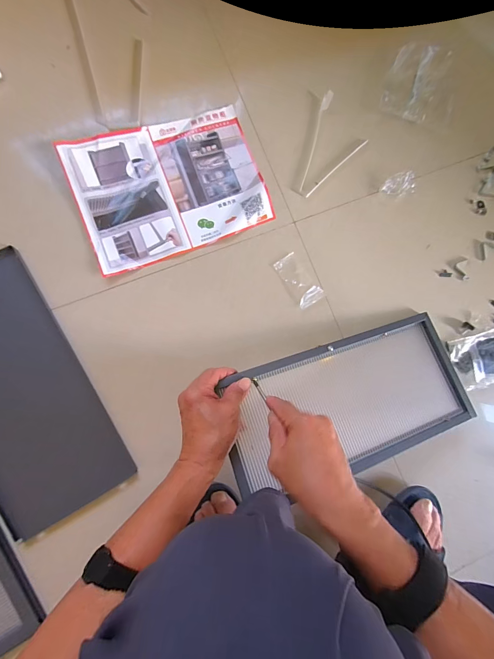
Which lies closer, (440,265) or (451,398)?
(451,398)

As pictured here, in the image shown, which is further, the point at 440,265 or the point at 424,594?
the point at 440,265

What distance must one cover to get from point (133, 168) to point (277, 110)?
0.842ft

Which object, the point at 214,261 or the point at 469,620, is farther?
the point at 214,261

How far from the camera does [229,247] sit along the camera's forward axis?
1.554 ft

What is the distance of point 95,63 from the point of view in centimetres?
47.5

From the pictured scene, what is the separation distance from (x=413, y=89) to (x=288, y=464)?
0.612 m

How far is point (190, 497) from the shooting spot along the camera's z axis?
1.024 ft

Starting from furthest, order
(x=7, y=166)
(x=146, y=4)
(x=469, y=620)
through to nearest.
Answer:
(x=146, y=4), (x=7, y=166), (x=469, y=620)

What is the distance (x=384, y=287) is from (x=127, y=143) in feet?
1.523

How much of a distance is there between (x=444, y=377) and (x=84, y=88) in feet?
2.338

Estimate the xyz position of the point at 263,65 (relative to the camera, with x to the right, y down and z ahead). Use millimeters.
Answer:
(27, -447, 512)

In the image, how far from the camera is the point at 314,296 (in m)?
0.474

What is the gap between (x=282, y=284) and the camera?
47.6 centimetres

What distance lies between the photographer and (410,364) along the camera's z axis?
47.8cm

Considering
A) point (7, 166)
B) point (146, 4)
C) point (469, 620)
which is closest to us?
point (469, 620)

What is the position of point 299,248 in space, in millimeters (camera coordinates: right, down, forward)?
(83, -130, 484)

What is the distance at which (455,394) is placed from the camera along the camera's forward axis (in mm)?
459

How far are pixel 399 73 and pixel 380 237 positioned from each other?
279 millimetres

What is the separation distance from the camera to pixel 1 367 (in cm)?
44.1

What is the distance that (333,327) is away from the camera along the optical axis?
48.0 centimetres

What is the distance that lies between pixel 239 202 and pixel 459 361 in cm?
44.2

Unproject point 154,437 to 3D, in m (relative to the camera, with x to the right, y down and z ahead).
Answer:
(-0.135, 0.158, 0.442)
